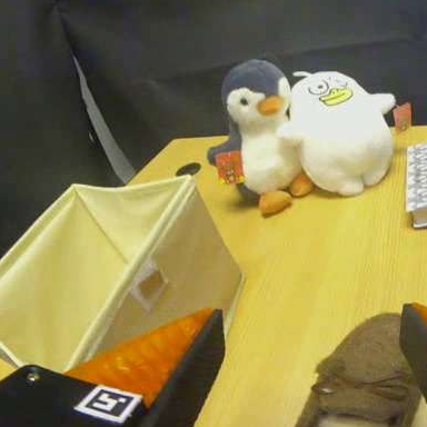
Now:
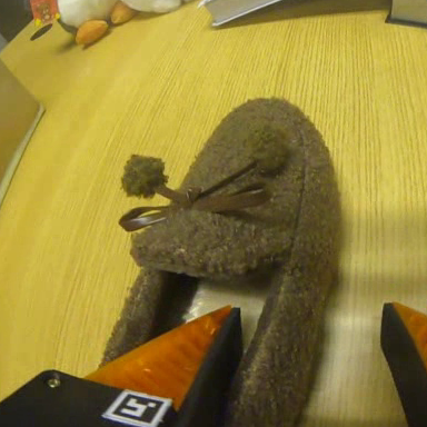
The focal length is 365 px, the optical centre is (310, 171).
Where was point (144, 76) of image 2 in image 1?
[357, 266]
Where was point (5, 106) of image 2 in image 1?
[211, 276]
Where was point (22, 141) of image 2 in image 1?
[220, 309]
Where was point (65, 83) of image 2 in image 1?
[251, 251]
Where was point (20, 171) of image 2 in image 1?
[221, 340]
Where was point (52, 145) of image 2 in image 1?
[263, 320]
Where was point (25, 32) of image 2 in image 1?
[152, 159]
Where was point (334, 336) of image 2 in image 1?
out of view
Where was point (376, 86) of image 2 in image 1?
out of view
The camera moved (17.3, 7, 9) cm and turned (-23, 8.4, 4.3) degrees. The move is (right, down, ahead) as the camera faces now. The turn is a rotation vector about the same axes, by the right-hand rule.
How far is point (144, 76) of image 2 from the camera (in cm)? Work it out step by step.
In image 1: (357, 266)
Lens distortion: too large to triangulate
Depth by eye ~ 34.9 cm
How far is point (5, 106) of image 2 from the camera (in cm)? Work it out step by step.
In image 1: (211, 276)
Lens distortion: too large to triangulate
Depth by eye ~ 28.7 cm
